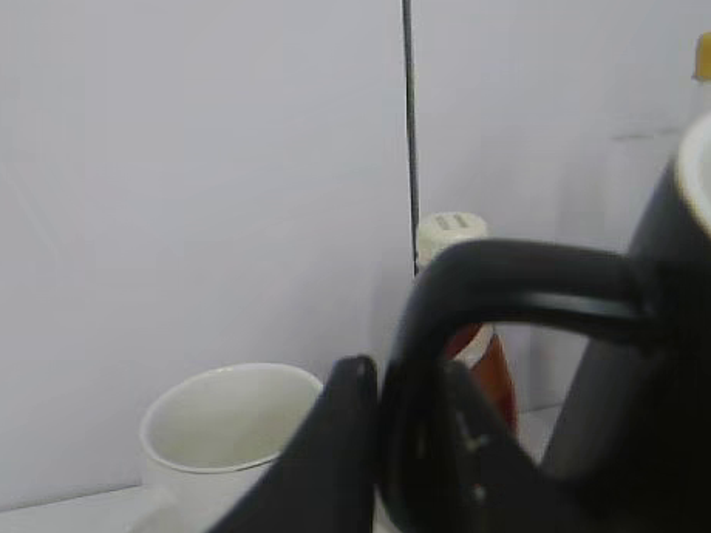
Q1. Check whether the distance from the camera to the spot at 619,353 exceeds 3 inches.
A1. Yes

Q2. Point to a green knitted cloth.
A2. I don't see the green knitted cloth anywhere in the frame.

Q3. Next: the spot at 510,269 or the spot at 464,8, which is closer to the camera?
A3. The spot at 510,269

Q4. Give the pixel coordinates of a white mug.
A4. 220,436

